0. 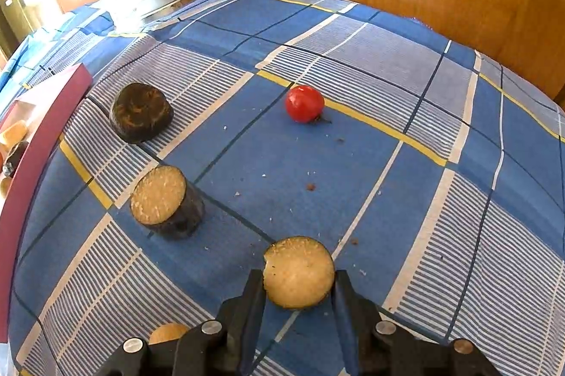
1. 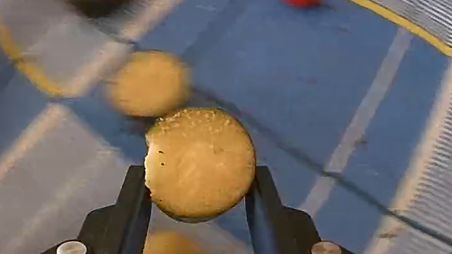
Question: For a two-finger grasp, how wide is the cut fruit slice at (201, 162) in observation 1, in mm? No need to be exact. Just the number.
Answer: 33

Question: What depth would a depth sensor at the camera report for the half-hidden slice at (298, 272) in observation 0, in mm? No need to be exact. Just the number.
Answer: 109

